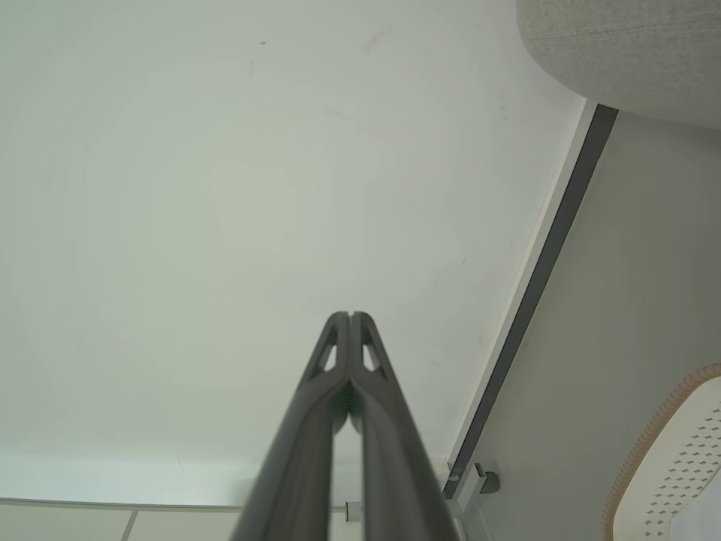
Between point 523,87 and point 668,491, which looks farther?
point 523,87

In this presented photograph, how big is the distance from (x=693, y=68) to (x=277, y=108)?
0.527m

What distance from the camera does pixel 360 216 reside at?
695 millimetres

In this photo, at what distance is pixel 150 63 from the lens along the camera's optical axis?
1.824 feet

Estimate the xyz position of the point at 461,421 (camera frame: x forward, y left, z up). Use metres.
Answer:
(0.994, -0.280, -0.420)

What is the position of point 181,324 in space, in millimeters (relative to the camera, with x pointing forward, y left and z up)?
(779, 387, -117)

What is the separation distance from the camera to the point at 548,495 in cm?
71.5

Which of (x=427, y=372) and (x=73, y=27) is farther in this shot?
(x=427, y=372)

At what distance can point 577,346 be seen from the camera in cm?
68.8

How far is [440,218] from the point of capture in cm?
70.8

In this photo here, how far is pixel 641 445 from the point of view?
0.374 metres

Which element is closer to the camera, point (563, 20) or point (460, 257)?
point (563, 20)

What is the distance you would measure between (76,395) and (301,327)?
59.0cm

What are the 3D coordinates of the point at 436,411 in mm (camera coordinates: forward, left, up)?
(966, -204, -378)

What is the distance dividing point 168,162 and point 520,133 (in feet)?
1.964

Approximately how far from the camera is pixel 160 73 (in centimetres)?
56.3

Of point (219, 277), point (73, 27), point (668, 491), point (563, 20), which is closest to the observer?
point (563, 20)

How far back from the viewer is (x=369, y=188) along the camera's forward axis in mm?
671

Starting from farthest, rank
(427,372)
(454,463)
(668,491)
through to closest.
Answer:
(454,463) → (427,372) → (668,491)

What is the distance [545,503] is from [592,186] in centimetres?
64.1

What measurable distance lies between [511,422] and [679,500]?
49.8 cm

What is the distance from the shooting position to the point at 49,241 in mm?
670

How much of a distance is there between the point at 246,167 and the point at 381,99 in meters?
0.249
